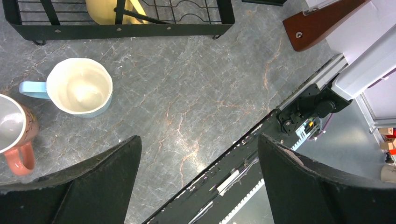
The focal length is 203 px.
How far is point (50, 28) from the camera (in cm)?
31.8
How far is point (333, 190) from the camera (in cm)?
6.3
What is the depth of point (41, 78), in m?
0.359
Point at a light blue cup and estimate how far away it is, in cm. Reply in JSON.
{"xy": [79, 87], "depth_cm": 36.9}
